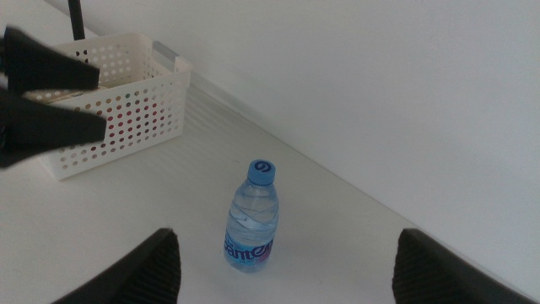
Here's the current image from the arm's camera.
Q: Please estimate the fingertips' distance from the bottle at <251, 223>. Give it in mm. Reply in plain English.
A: The distance from the fingertips to the bottle at <251, 223> is 337 millimetres.
